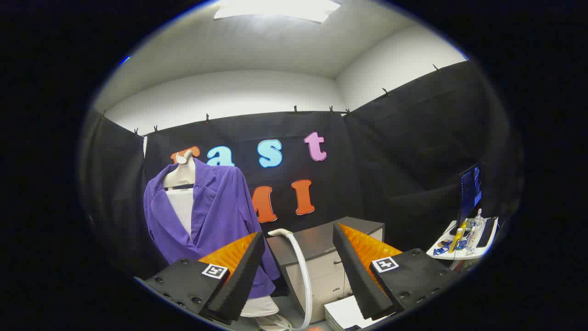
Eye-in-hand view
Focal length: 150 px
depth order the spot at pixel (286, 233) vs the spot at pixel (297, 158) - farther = the spot at pixel (297, 158)
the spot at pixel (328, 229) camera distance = 0.8 metres
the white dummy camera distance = 0.4 metres
